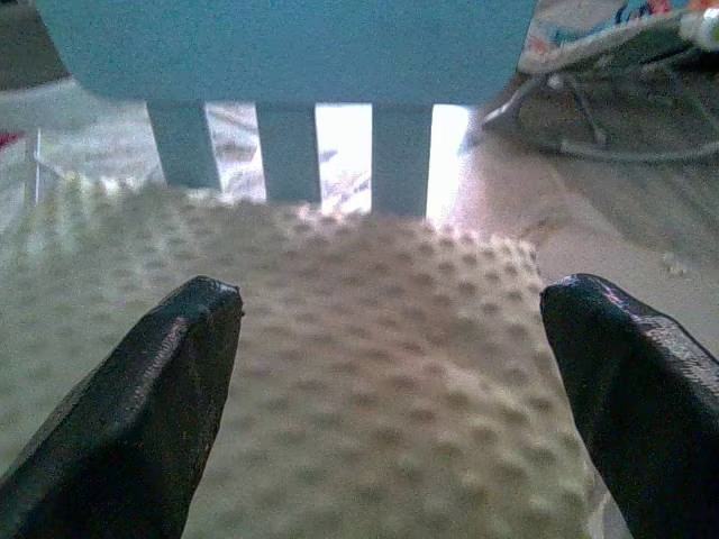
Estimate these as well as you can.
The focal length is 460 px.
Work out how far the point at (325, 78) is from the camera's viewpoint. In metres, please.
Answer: 0.293m
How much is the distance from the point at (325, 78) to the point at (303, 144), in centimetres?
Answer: 5.0cm
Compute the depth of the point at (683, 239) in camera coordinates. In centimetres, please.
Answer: 84.6cm
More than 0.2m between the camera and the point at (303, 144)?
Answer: Yes
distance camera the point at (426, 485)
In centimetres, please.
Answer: 17.1cm
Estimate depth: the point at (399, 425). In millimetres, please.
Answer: 189mm
